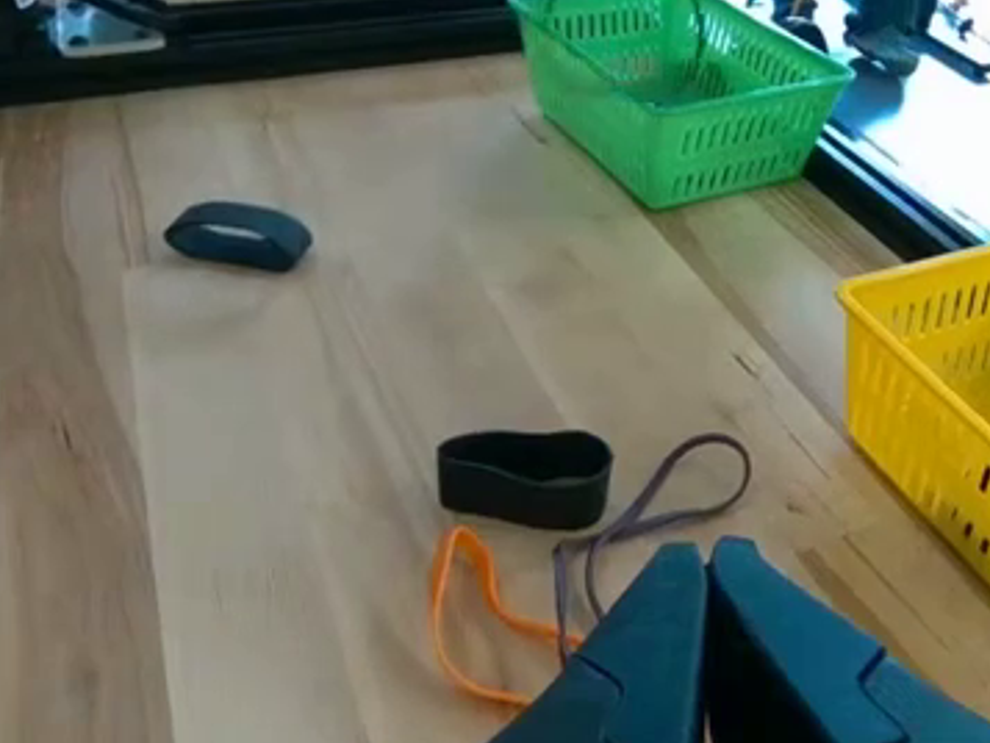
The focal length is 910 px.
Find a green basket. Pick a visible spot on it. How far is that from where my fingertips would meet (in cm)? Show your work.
Where the fingertips would meet: at (714, 577), depth ≈ 10.9 cm
Green basket: at (630, 40), depth ≈ 51.1 cm
Forward = object depth - fingertip depth = 51.1 - 10.9 = 40.2 cm
Right of the fingertips ≈ -0.8 cm
Down from the fingertips ≈ -23.6 cm
Distance = √(forward² + right² + down²) = √(40.2² + (-0.8)² + (-23.6)²) = 46.6 cm
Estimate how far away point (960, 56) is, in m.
2.81
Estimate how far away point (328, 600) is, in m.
0.26
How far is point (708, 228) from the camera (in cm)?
41.6
